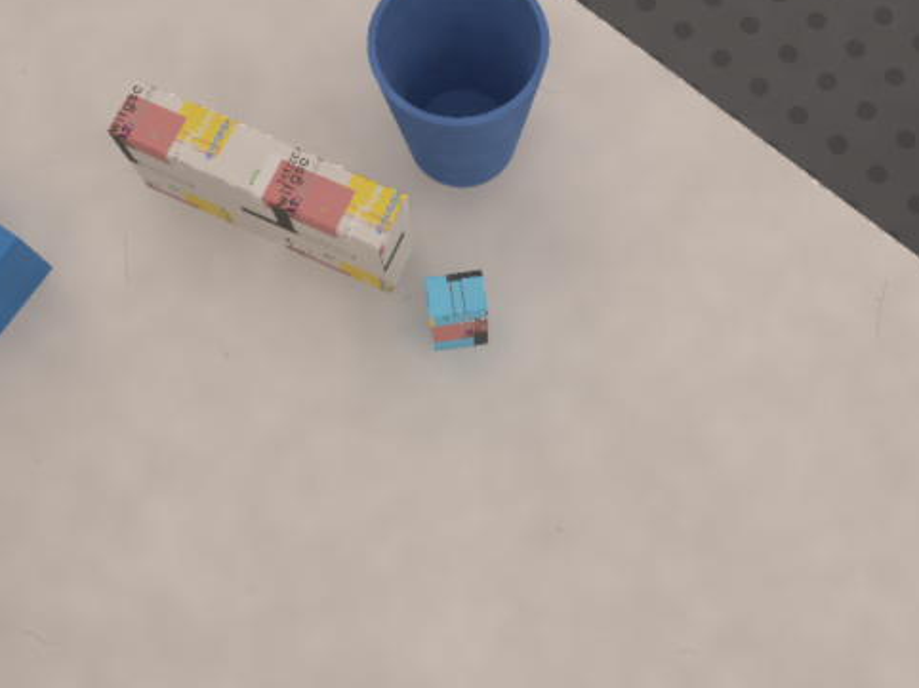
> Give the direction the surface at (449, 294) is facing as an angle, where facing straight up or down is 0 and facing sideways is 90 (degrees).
0
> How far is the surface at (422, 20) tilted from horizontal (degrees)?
83
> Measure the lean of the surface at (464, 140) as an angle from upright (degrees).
7
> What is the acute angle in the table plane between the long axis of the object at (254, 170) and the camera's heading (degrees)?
60
